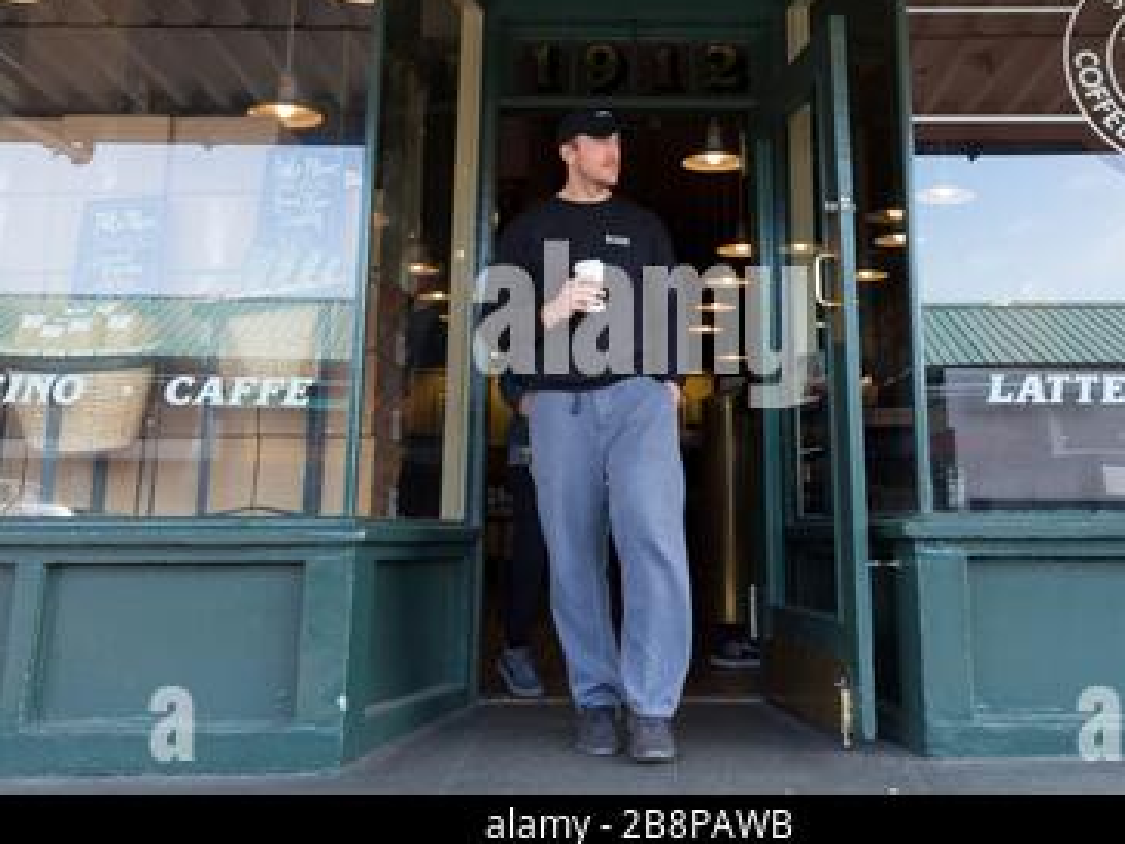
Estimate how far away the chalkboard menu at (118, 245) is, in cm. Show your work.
Opposite edges: (118, 198), (118, 294)
True span: about 30.4 cm
Apparent span = 294 - 198 = 96 px
Focal length: about 1130 px
Depth = focal length * true span / apparent span = 1130 * 30.4 / 96 = 357.8 cm
